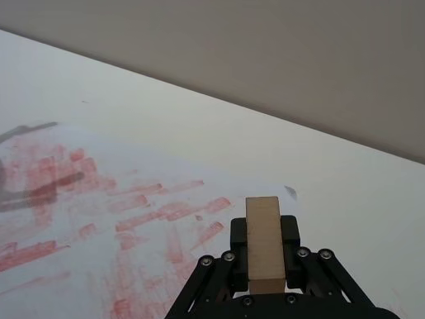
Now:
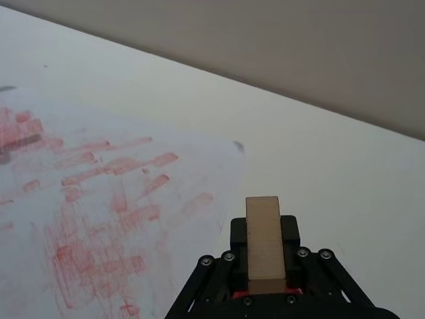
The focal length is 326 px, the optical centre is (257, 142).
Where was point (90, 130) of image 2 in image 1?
[142, 172]
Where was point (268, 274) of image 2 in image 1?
moved
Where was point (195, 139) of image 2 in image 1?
[246, 183]
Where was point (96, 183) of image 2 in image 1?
[151, 230]
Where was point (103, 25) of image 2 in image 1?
[148, 58]
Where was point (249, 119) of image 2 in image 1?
[299, 162]
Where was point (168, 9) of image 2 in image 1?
[216, 47]
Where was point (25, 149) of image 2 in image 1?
[80, 190]
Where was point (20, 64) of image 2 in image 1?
[71, 98]
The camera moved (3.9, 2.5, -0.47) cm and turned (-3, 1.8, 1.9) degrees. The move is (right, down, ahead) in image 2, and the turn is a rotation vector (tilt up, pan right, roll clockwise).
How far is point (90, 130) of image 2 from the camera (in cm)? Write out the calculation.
In image 1: (142, 172)
Lens distortion: small
Corrected for the turn = (142, 172) rotated by (3, -1.8, -1.9) degrees = (132, 159)
Shift in x = 132 - 90 = 42 px
Pixels from centre = 132 - 257 = -125 px
Depth = (focal length · move right - pixels from centre · move ahead) / shift = (326 · 3.9 - (-125) · (-0.47)) / 42 = (1271.4 - 58.75) / 42 = 1212.65 / 42 = 28.9 cm
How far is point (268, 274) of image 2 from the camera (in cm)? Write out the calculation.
In image 1: it moved, so can't triangulate
Depth ≈ 14.1 cm
